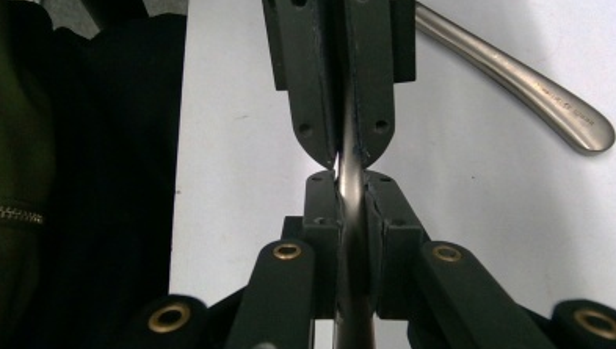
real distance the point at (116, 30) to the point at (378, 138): 26cm
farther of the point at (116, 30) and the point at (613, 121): the point at (116, 30)
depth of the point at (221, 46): 18cm
